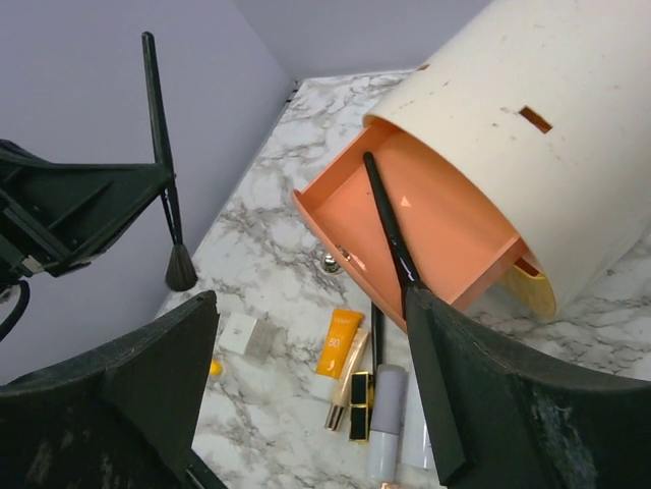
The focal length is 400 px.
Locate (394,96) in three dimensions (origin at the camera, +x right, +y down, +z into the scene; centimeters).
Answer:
(5.3, -12.2, 32.2)

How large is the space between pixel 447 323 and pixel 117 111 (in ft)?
2.406

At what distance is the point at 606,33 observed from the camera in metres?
0.248

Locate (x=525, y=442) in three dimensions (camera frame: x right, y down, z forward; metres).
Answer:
(0.031, 0.031, 0.063)

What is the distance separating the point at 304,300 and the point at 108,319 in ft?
1.347

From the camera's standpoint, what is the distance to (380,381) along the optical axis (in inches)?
17.55

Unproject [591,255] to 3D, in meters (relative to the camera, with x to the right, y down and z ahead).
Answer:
(0.186, 0.006, 0.279)

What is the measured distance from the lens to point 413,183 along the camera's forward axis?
0.354 meters

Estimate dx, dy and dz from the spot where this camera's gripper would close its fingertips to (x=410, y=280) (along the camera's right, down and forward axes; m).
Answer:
(0.068, 0.006, 0.154)

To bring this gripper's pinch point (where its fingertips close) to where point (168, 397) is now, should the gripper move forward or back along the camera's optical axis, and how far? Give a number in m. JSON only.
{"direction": "back", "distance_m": 0.047}

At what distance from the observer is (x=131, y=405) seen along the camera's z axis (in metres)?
0.083

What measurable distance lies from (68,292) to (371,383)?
0.550 meters

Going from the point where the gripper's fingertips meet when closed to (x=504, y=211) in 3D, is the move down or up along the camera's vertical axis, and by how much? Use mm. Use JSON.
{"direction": "up", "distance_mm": 42}

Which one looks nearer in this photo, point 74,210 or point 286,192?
point 74,210

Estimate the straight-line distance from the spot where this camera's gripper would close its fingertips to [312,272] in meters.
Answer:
0.459

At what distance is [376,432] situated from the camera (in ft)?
1.378

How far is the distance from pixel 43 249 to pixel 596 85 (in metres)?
0.358

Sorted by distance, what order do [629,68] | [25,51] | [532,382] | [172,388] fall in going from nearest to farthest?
[532,382] → [172,388] → [629,68] → [25,51]

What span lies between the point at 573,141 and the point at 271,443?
472mm

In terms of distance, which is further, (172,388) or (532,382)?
(172,388)

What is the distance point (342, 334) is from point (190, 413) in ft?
1.319

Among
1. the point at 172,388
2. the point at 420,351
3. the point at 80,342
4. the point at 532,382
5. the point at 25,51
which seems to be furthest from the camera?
the point at 80,342

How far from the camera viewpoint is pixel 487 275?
0.871 feet

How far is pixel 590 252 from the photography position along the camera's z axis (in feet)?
0.905

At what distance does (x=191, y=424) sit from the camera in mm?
119

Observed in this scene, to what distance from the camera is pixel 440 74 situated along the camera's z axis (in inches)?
11.64

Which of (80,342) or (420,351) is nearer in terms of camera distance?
(420,351)
